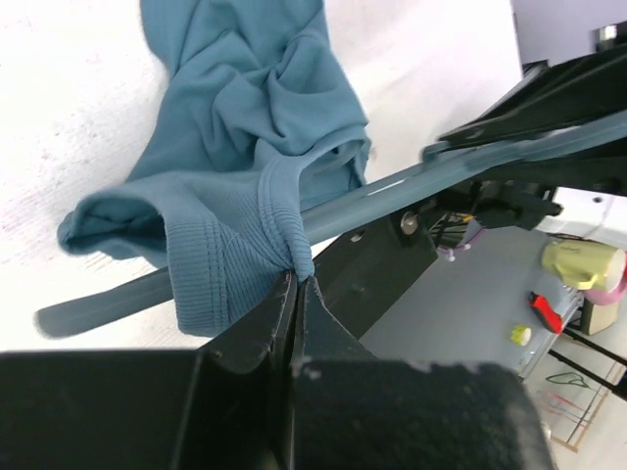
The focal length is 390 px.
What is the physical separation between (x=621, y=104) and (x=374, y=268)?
0.344m

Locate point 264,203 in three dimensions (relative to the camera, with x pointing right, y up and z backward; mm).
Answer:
(-17, 13, -143)

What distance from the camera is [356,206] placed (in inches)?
6.35

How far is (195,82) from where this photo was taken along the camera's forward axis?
0.964 feet

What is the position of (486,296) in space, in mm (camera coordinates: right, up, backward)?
(296, -96, -648)

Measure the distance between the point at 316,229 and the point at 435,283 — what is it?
44.7 cm

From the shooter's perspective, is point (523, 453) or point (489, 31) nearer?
point (523, 453)

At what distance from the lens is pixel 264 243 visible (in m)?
0.139

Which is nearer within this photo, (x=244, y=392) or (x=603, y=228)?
(x=244, y=392)

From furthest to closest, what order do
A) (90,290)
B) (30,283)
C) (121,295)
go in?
(90,290) → (30,283) → (121,295)

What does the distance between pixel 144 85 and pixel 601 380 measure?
2.366 m

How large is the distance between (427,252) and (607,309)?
228.9 cm

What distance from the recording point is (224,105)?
0.963ft

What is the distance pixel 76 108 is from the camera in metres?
0.275

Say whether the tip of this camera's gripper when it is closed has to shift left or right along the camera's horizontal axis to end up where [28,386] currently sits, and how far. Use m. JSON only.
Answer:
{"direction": "left", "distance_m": 0.019}

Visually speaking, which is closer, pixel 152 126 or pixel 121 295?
pixel 121 295

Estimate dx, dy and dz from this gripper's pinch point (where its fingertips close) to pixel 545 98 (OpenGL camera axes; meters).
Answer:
(0.109, 0.080, -0.020)

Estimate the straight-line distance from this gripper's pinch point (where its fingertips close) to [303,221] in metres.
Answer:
0.025

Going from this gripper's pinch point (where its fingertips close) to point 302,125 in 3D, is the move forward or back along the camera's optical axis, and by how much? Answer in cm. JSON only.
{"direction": "forward", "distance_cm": 14.6}

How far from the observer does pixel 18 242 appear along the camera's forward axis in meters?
0.269

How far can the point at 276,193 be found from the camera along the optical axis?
145 mm

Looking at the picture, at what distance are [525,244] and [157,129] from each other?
0.652m

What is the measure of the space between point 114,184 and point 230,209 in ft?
0.647

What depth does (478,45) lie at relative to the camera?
0.518m

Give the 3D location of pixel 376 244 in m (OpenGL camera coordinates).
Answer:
(0.080, -0.006, -0.476)

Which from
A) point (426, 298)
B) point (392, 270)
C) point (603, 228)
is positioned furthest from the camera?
point (426, 298)

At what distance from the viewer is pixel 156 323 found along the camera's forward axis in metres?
0.336
